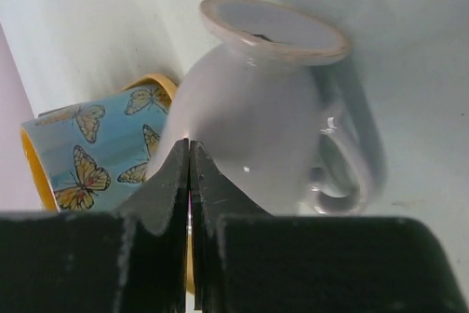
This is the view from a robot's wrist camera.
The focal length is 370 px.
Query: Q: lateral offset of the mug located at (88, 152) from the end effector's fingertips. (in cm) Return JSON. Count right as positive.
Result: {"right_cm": -6.9}
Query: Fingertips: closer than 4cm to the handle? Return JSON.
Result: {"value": false}
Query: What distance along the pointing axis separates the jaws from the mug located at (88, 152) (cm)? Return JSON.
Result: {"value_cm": 4.8}
